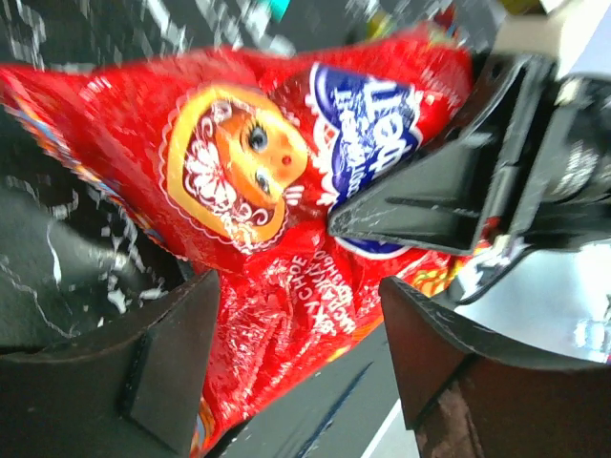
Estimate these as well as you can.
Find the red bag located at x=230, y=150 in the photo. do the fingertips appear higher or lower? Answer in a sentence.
In the photo, the fingertips appear lower than the red bag located at x=230, y=150.

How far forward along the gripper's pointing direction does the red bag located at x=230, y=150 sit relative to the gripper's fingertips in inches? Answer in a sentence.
The along-axis distance from the fingertips to the red bag works out to 1.6 inches.

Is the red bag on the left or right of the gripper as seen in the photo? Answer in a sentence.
The lateral correction needed for the red bag is to the left.

